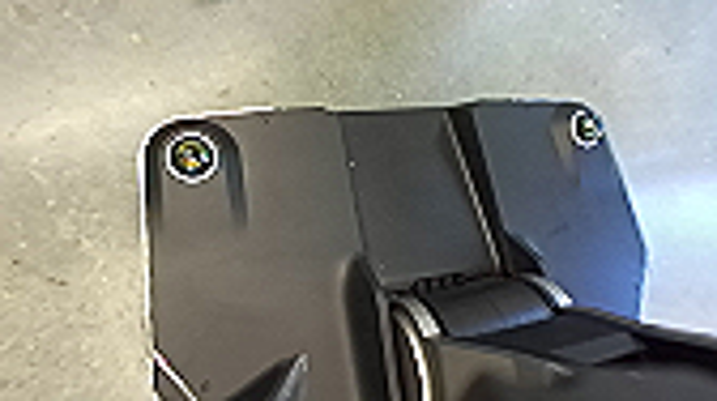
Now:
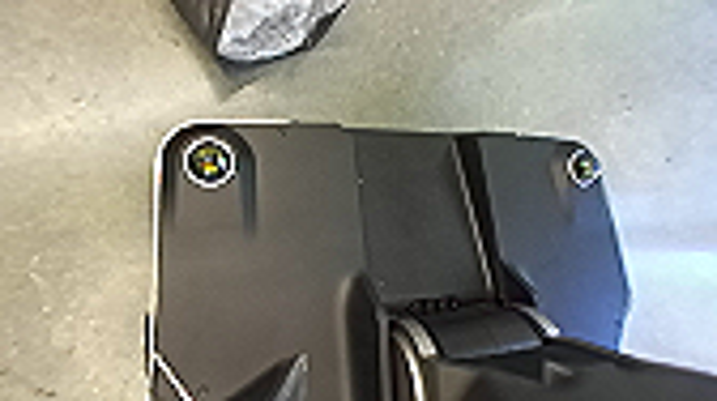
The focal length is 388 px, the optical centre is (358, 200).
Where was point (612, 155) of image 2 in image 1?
[620, 116]
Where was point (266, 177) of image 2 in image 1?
[252, 167]
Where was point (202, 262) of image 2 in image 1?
[194, 259]
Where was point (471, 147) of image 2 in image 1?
[466, 118]
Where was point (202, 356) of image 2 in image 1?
[203, 353]
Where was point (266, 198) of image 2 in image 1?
[254, 188]
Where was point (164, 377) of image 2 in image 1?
[164, 375]
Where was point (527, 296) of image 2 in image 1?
[535, 266]
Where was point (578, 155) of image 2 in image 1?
[578, 117]
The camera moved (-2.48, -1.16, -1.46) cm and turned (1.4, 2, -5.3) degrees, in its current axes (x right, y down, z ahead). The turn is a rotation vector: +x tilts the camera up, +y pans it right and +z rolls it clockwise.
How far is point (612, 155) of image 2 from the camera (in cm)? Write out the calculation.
Match in image 1: (620, 116)
Lens distortion: small
Corrected for the turn = (620, 116) rotated by (-1.4, -2, 5.3) degrees = (606, 151)
Disparity in x = 606 - 612 = -6 px, too small to triangulate
Estimated depth: about 107.3 cm
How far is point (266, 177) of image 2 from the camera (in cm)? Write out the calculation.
Match in image 1: (252, 167)
Lens distortion: small
Corrected for the turn = (252, 167) rotated by (-1.4, -2, 5.3) degrees = (241, 166)
Disparity in x = 241 - 266 = -25 px
Pixels from centre = 241 - 358 = -117 px
Depth = (focal length * move right - pixels from centre * move ahead) / disparity = (388 * (-2.48) - (-117) * (-1.46)) / (-25) = (-962.24 - 170.82) / (-25) = -1133.06 / (-25) = 45.3 cm
